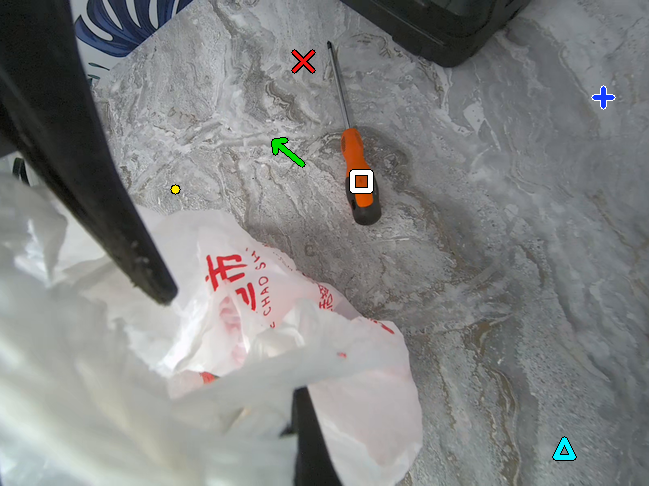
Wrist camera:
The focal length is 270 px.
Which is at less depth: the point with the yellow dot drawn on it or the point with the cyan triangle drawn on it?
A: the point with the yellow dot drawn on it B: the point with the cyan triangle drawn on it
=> B
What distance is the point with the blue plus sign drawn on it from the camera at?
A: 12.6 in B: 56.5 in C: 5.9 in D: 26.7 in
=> A
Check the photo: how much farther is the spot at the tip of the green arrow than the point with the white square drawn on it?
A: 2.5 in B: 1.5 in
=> A
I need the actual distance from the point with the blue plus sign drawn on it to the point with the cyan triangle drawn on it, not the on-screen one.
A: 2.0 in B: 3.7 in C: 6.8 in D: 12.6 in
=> D
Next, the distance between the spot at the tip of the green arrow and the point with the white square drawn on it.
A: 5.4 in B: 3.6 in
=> A
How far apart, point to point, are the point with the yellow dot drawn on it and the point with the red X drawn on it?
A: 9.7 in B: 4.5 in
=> A
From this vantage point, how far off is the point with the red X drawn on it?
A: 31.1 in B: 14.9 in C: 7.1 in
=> B
